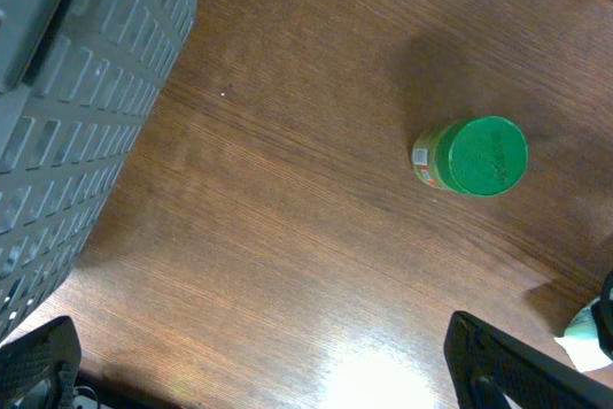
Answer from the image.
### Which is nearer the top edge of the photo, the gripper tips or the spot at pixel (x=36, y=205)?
the spot at pixel (x=36, y=205)

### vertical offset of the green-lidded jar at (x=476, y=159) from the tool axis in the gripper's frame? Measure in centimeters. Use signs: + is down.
2.9

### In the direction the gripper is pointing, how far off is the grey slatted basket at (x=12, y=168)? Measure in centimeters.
8.6

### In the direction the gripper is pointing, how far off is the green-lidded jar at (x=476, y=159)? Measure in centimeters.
21.9

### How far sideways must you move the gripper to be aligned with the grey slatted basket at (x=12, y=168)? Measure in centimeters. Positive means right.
-11.4

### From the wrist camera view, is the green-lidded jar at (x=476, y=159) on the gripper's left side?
nope

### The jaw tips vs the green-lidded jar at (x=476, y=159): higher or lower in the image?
lower

